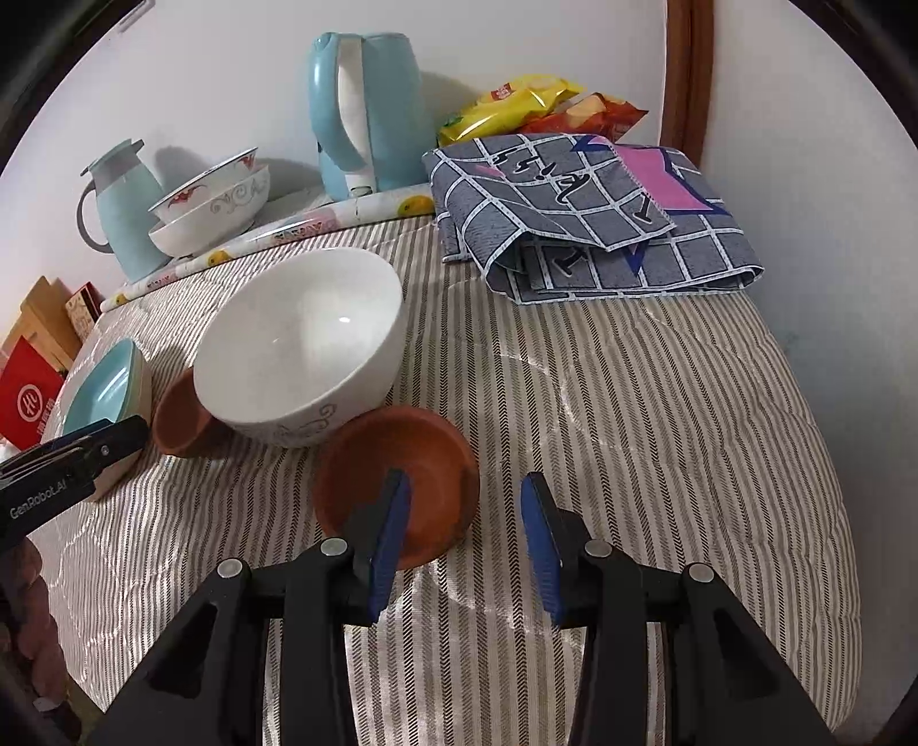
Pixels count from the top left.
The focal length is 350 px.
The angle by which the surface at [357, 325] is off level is 45 degrees.
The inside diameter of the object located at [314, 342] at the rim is 11 cm.
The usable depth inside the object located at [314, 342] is 5 cm.
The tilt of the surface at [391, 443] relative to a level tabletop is 48 degrees.
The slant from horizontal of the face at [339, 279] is 56 degrees.
